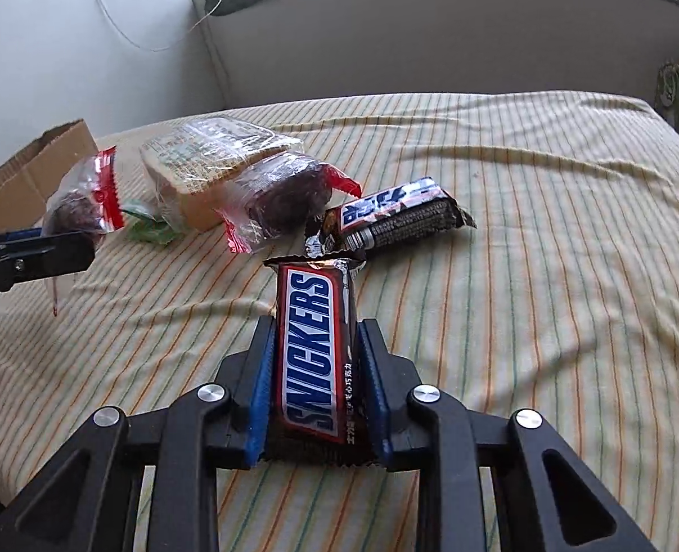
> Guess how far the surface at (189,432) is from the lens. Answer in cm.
I'd say 6.5 cm.
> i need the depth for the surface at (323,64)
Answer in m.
Roughly 0.655 m from the viewpoint.
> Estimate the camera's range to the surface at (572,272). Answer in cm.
Depth: 13.1 cm.
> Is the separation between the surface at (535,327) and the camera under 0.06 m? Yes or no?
No.
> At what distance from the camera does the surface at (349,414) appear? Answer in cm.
I'd say 9.4 cm.
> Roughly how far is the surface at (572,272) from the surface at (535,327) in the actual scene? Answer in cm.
3.8 cm
